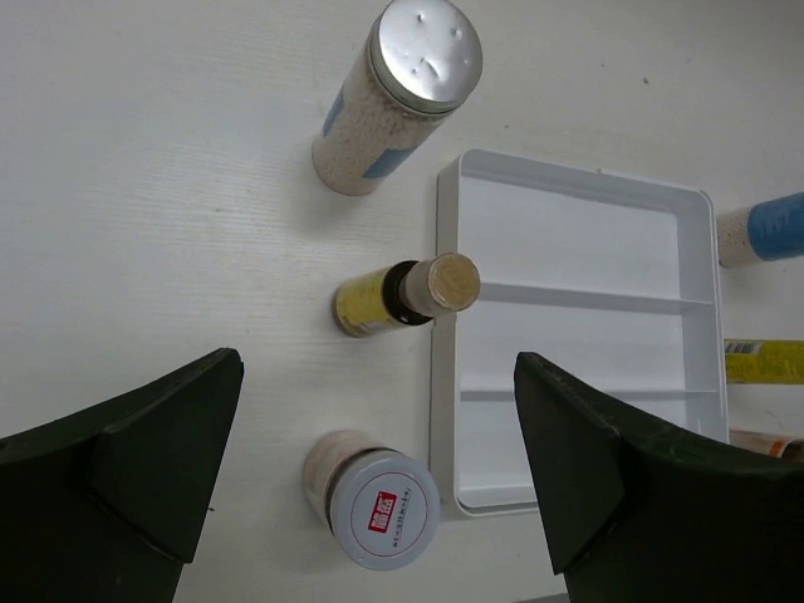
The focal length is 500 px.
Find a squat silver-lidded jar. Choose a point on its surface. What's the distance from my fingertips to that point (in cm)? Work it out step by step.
Where the fingertips would meet: pixel (374, 361), depth ≈ 14.9 cm
Squat silver-lidded jar: pixel (417, 68), depth ≈ 23.6 cm
Ahead = object depth − fingertip depth = 23.6 − 14.9 = 8.7 cm
Right of the fingertips ≈ 1.7 cm
Down from the fingertips ≈ -13.1 cm
Distance = √(ahead² + right² + down²) = √(8.7² + 1.7² + (-13.1)²) = 15.8 cm
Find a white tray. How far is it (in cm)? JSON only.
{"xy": [596, 263], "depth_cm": 44.5}
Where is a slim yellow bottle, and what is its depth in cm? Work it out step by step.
Pixel: (755, 361)
Edges: (764, 341), (764, 383)
Span in the image = 383 − 341 = 42 px
Physical span ≈ 3.8 cm
Distance from the camera = focal length × physical span / span in the image = 500 × 3.8 / 42 = 45.2 cm
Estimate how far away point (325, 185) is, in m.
0.368
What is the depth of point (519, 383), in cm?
14.4
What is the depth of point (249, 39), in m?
0.357
